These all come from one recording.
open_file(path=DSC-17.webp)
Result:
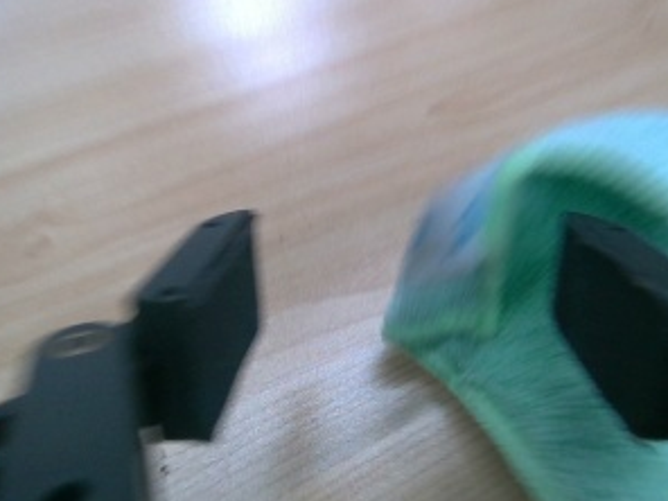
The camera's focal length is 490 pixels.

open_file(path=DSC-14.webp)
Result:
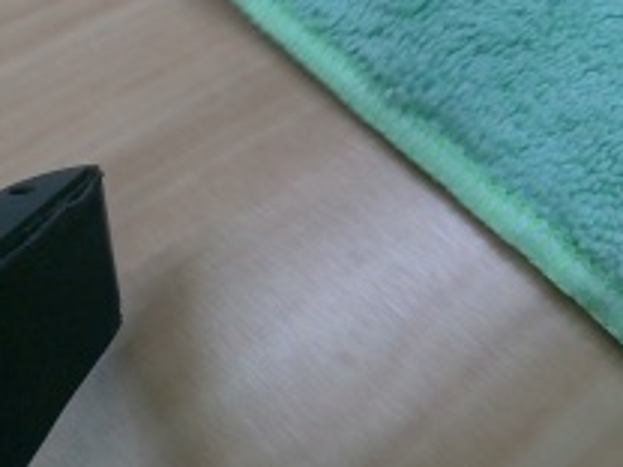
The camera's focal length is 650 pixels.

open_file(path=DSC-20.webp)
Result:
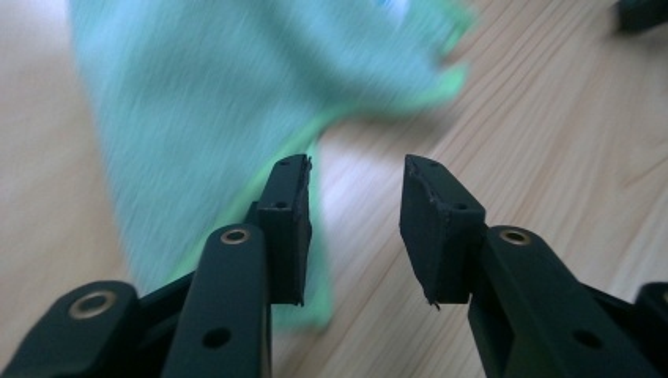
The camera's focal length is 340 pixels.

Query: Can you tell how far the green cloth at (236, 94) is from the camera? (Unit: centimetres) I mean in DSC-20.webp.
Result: Approx. 15.2 cm
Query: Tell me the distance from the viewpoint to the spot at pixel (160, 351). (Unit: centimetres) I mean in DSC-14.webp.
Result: Approx. 10.5 cm
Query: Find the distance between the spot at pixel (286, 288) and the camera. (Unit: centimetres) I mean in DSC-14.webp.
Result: Approx. 10.5 cm
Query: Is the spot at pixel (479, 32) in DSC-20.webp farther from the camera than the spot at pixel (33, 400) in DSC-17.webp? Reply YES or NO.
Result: YES
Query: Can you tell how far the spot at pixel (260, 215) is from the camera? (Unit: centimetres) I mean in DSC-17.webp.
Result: Approx. 19.3 cm
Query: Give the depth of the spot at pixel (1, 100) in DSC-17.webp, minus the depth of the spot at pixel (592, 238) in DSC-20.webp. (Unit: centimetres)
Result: 9.7 cm
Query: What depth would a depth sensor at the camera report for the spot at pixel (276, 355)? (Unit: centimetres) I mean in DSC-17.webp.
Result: Approx. 16.4 cm
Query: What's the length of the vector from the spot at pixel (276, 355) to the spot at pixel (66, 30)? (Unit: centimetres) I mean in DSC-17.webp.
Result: Approx. 20.5 cm
